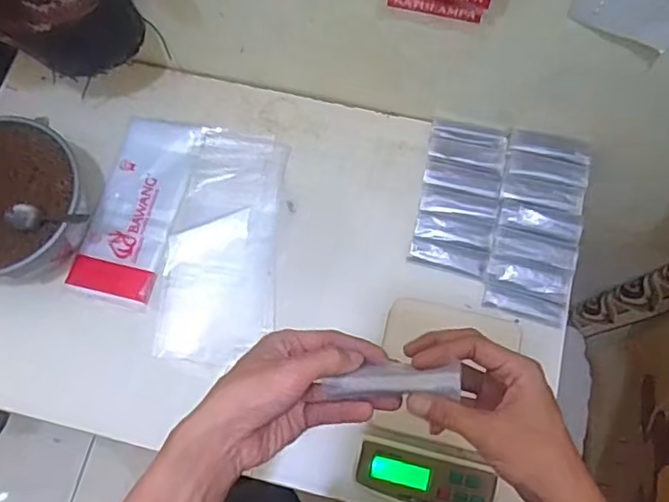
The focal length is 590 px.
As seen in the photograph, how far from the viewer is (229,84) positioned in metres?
0.839

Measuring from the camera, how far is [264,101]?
2.724ft

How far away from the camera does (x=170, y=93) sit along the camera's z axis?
84.7 cm

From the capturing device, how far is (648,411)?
42.13 inches

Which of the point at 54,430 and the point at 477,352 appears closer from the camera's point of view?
the point at 477,352

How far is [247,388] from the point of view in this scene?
15.60 inches

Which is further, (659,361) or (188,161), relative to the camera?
(659,361)

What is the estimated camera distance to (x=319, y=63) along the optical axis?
0.775m

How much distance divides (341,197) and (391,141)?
0.105 meters

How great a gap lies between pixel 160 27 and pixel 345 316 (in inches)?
17.23

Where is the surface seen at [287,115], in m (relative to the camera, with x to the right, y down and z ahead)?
(-0.065, -0.188, 0.818)

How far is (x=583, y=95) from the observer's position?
0.689 meters

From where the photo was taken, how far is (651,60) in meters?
0.606

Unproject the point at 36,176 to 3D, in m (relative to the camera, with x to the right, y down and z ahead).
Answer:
(-0.363, -0.090, 0.719)

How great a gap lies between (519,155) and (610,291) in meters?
0.584

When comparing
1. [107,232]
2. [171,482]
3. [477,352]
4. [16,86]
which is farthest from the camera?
[16,86]

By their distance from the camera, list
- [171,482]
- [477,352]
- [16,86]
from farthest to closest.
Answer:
[16,86] → [477,352] → [171,482]

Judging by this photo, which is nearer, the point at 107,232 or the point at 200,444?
the point at 200,444

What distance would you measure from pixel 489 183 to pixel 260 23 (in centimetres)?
35.4

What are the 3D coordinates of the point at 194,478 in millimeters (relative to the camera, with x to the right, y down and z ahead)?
(-91, 147, 381)

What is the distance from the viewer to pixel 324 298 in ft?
2.494

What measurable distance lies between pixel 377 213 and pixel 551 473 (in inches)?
18.21

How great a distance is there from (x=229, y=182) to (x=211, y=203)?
0.036 meters
